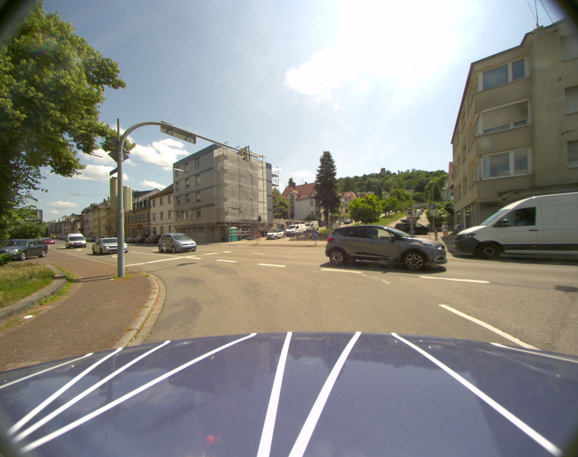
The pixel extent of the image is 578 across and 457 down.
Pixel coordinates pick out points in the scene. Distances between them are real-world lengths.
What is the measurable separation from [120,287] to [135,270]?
13.7ft

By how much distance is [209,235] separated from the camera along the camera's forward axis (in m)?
32.7

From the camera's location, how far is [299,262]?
32.1 feet

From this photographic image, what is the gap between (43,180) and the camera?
9.02 m

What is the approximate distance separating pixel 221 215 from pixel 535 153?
3102 centimetres

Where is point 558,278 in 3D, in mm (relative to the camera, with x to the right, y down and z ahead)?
(7265, 1292, 5492)

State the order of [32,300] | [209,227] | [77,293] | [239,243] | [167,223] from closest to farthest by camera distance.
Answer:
[32,300] < [77,293] < [239,243] < [209,227] < [167,223]

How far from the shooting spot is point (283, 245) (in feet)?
63.6

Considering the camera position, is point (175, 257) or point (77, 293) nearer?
point (77, 293)

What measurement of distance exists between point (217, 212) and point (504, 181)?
97.3ft

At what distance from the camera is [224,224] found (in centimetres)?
3111

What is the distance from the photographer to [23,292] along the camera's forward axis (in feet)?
15.6

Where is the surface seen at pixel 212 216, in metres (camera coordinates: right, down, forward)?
(-11.76, -2.23, 30.70)

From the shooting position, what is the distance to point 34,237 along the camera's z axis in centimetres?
2534

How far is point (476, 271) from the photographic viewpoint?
6753mm

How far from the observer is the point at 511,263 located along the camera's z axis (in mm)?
7897

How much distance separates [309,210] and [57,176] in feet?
167

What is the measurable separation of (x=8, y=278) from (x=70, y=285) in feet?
8.05

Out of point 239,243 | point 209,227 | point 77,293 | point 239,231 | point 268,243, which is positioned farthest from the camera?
point 209,227

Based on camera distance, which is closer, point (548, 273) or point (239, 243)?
point (548, 273)

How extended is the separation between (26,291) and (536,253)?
52.6ft

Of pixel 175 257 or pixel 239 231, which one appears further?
pixel 239 231

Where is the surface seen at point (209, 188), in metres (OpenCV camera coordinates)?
(-12.37, -6.44, 31.07)
